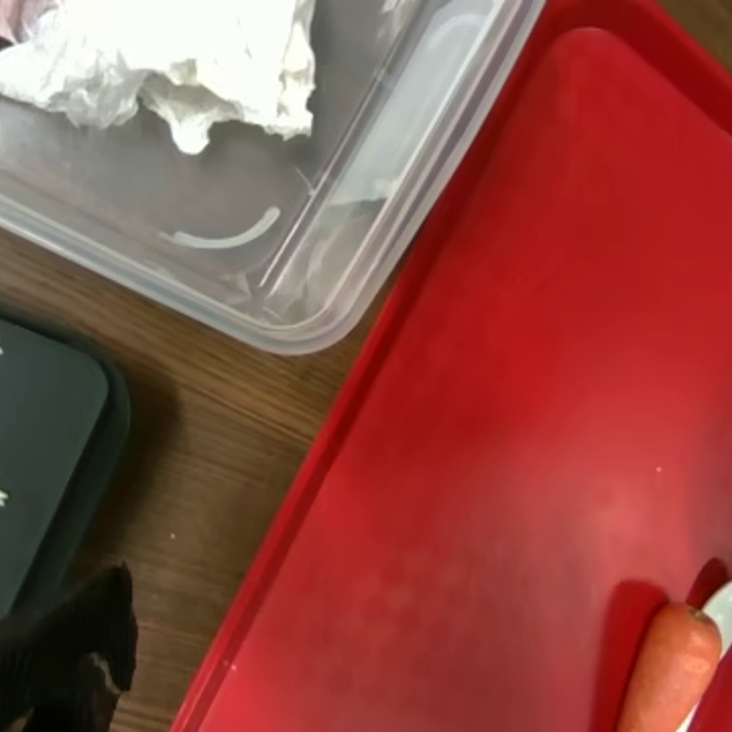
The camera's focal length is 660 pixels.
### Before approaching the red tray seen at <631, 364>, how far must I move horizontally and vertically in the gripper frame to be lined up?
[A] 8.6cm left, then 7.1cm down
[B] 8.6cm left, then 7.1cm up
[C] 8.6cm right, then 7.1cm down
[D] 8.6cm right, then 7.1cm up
[C]

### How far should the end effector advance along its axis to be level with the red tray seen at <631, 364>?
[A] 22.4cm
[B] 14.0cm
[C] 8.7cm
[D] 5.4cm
[A]

